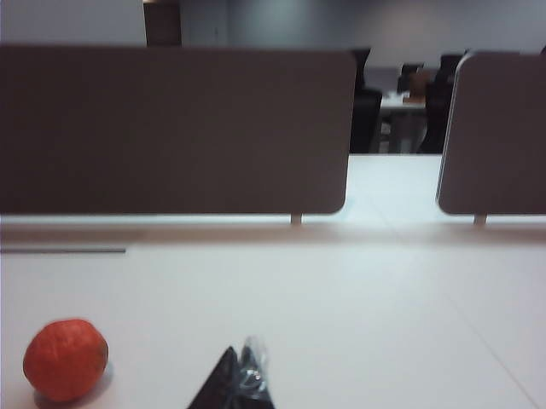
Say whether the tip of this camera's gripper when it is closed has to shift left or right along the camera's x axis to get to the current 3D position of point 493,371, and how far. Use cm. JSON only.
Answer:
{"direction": "right", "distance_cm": 25.0}

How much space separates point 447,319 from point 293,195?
0.399m

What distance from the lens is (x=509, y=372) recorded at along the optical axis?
43.4 centimetres

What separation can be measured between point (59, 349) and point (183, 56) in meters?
0.533

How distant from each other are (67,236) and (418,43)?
14.240 ft

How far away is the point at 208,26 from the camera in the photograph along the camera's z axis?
4188 mm

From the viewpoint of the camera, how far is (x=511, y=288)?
610 mm

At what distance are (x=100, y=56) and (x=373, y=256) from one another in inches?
24.13

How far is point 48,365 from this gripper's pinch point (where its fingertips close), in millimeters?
354

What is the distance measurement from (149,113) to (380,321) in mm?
553

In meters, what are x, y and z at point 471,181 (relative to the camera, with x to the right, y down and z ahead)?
(0.411, -0.047, 0.828)

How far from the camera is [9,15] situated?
2102 mm

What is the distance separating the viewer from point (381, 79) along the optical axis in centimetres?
438.7

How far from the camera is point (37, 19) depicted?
7.153 feet

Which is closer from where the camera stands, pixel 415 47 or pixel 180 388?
pixel 180 388

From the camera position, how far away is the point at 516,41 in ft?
13.194

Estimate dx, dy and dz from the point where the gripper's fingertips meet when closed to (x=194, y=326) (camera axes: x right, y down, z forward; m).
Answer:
(-0.099, 0.123, 0.409)

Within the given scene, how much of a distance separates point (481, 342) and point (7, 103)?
0.875m

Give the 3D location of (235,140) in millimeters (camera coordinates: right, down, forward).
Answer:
(-84, -126, 774)

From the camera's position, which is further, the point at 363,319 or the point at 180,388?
the point at 363,319

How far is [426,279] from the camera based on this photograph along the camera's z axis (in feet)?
2.065

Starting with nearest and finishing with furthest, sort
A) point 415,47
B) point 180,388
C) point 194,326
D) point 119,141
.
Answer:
point 180,388 < point 194,326 < point 119,141 < point 415,47

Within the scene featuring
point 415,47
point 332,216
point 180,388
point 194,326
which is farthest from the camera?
point 415,47

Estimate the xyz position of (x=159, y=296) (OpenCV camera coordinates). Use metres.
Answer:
(-0.174, 0.138, 0.571)

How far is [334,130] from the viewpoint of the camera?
2.547 ft

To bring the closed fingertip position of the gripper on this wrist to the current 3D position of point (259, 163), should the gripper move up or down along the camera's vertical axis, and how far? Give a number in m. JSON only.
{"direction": "up", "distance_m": 0.120}

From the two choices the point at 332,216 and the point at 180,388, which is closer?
the point at 180,388
